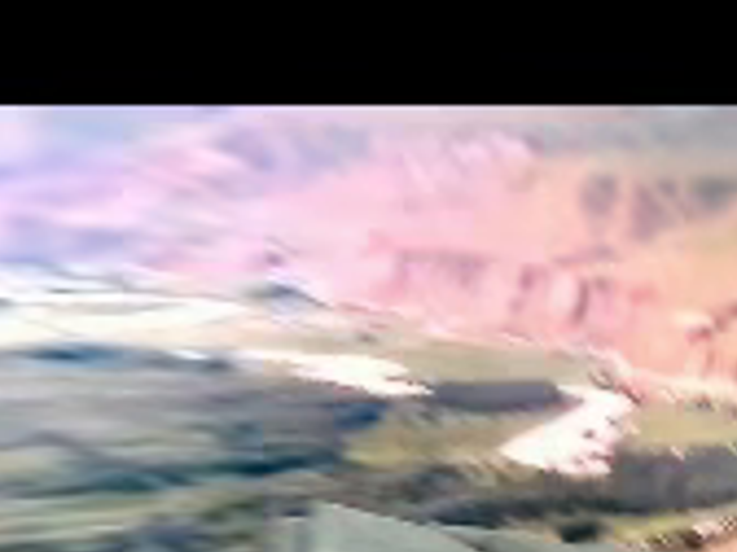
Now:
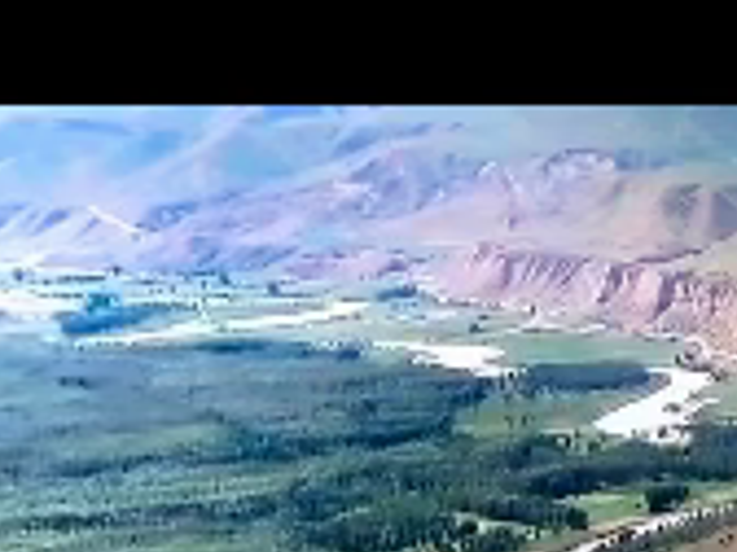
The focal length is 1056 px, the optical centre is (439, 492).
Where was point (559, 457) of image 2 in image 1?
[462, 489]
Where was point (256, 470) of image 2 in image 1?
[109, 504]
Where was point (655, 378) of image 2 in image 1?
[569, 400]
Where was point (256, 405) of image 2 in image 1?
[104, 425]
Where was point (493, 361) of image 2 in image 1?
[389, 377]
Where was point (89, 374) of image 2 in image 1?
out of view
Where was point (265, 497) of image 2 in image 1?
[121, 535]
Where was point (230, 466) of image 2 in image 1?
[75, 498]
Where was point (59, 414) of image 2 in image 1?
out of view
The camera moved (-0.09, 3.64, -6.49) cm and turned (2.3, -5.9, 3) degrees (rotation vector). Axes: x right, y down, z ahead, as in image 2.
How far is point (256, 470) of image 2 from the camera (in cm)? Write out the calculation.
In image 1: (109, 504)
Lens distortion: small
With the camera's turn undone = (109, 504) rotated by (-2.3, 5.9, -3) degrees = (227, 560)
Disparity in y = 560 - 470 = 90 px
Pixels from centre = 560 - 492 = 68 px
Depth = (focal length × move down - pixels from centre × move ahead) / disparity = (1056 × 3.64 - 68 × (-6.49)) / 90 = (3843.84 - (-441.32)) / 90 = 4285.16 / 90 = 47.6 cm
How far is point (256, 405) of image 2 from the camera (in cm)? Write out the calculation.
In image 1: (104, 425)
Lens distortion: small
With the camera's turn undone = (104, 425) rotated by (-2.3, 5.9, -3) degrees = (219, 483)
Disparity in y = 483 - 405 = 78 px
Pixels from centre = 483 - 492 = -9 px
Depth = (focal length × move down - pixels from centre × move ahead) / disparity = (1056 × 3.64 - (-9) × (-6.49)) / 78 = (3843.84 - 58.41) / 78 = 3785.43 / 78 = 48.5 cm
